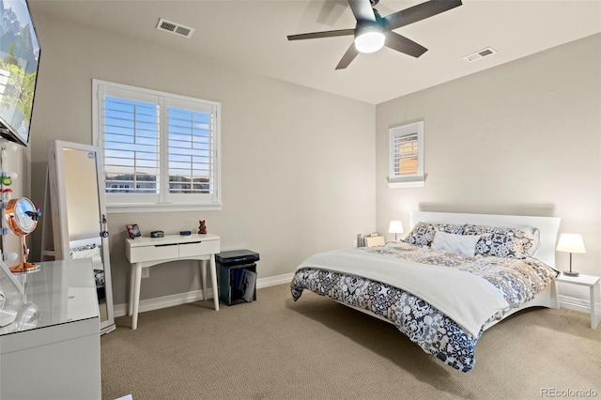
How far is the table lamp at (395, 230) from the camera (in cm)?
491.8
